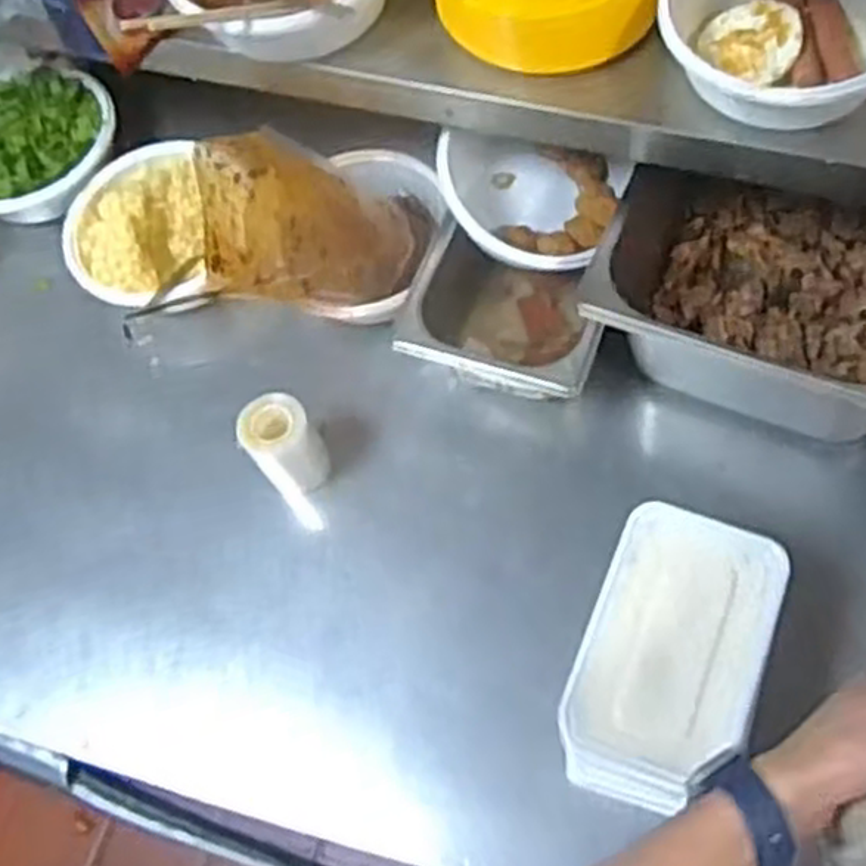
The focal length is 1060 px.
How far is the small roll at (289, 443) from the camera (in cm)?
85.5
